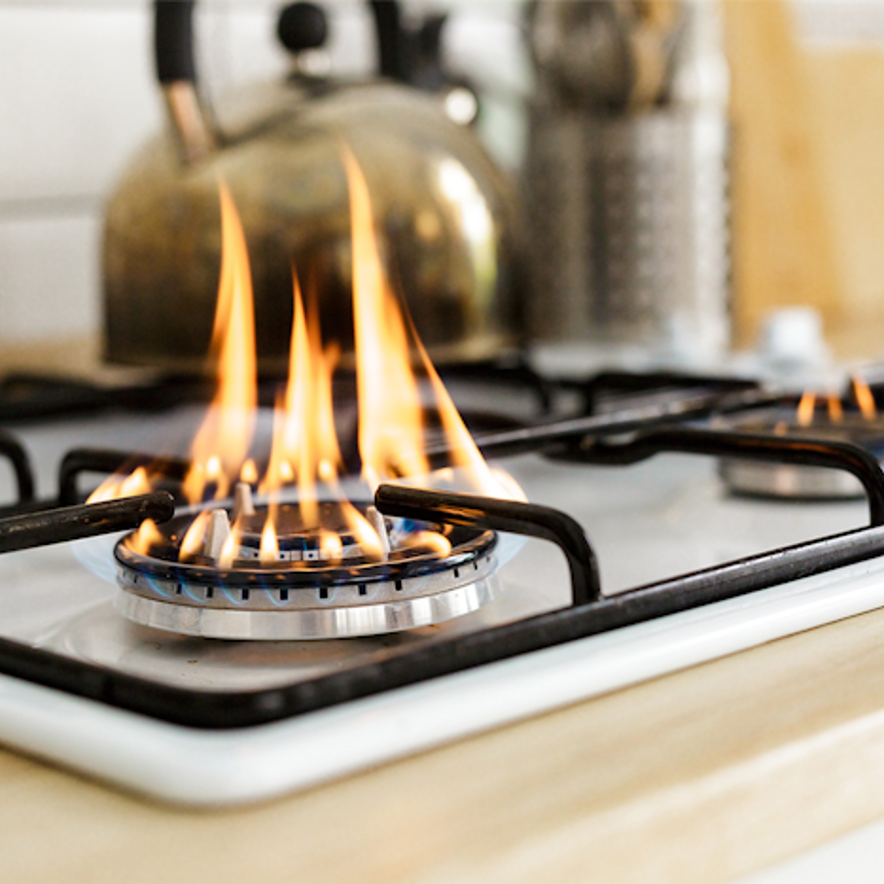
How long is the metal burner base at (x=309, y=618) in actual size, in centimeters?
about 9.3 cm
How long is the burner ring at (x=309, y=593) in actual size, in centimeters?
about 9.5 cm
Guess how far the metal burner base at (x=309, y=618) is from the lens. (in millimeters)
about 574 mm
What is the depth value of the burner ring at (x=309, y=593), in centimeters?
about 57.7 cm
